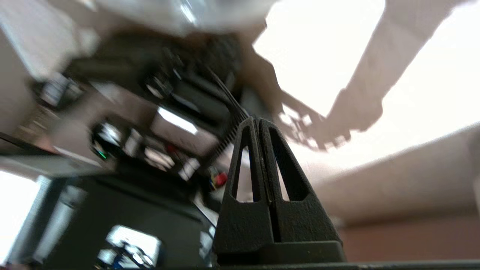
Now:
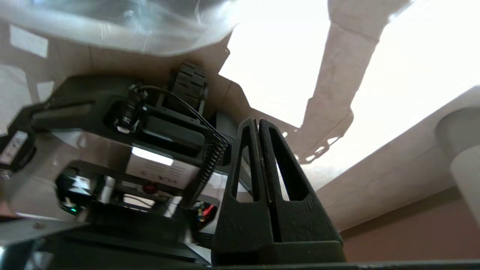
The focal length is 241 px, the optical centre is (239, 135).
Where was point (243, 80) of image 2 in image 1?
[276, 58]
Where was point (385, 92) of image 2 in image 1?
[422, 94]
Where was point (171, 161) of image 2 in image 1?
[193, 127]
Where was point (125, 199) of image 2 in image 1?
[146, 151]
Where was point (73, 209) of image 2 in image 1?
[102, 154]
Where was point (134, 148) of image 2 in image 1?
[161, 109]
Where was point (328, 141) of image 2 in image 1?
[351, 132]
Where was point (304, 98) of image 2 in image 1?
[337, 88]
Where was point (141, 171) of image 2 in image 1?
[165, 131]
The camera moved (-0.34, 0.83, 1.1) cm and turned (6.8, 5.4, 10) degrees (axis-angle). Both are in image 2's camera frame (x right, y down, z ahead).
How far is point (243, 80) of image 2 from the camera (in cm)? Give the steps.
In image 1: (276, 58)
Lens distortion: small
With the camera's turn undone = (276, 58) rotated by (-6.8, -5.4, -10) degrees = (241, 86)
Disparity in y = 86 - 80 = 6 px, too small to triangulate
Estimated depth ~ 53.8 cm
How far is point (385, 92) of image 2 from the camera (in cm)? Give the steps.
In image 1: (422, 94)
Lens distortion: small
With the camera's turn undone = (422, 94) rotated by (-6.8, -5.4, -10) degrees = (379, 98)
Disparity in x = 379 - 385 = -6 px, too small to triangulate
Estimated depth ~ 53.2 cm
